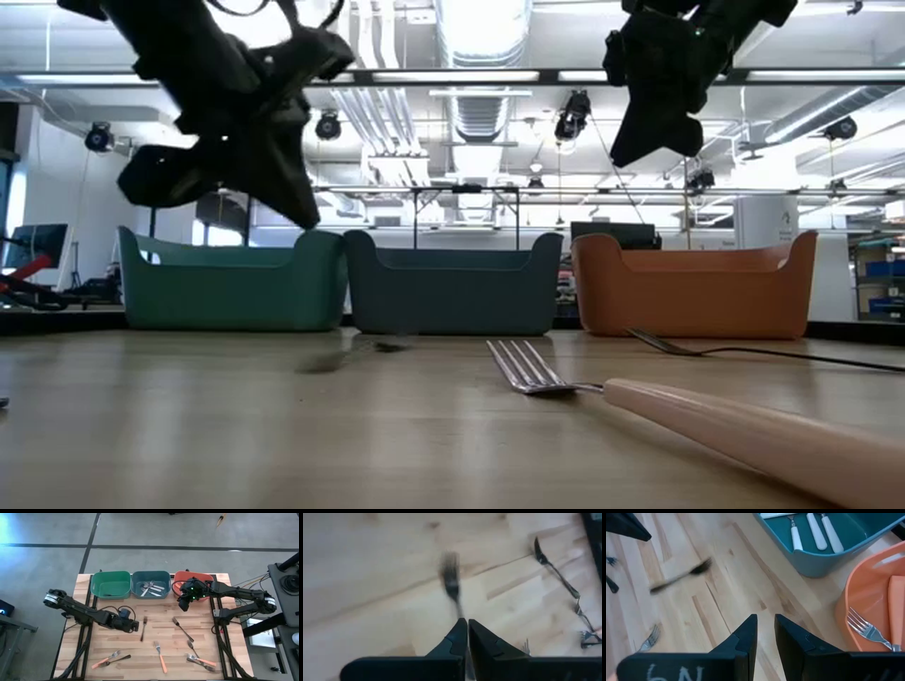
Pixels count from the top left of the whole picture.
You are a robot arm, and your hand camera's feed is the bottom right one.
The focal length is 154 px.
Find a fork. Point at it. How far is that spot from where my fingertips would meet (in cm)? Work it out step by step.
Where the fingertips would meet: at (769, 622), depth: about 10.9 cm
Fork: at (680, 576), depth: about 36.1 cm
Ahead = object depth - fingertip depth = 36.1 - 10.9 = 25.2 cm
Right of the fingertips: about -18.7 cm
Down from the fingertips: about -6.7 cm
Total distance = sqrt(ahead^2 + right^2 + down^2) = sqrt(25.2^2 + (-18.7)^2 + (-6.7)^2) = 32.1 cm
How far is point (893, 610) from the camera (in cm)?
23.9
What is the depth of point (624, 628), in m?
0.356
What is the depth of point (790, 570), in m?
0.305
